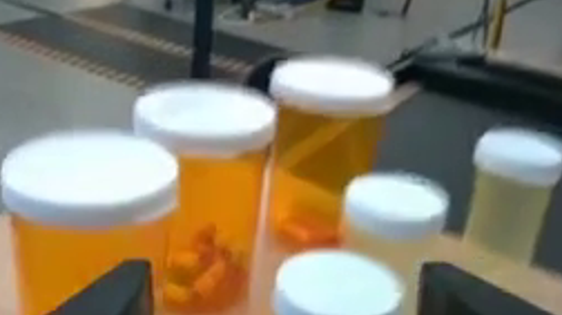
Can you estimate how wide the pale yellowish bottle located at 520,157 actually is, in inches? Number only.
0.9
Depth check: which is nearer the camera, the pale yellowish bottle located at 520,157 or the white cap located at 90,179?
white cap
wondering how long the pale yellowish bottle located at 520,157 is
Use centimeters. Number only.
4.1
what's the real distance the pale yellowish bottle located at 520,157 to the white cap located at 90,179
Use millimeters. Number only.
135
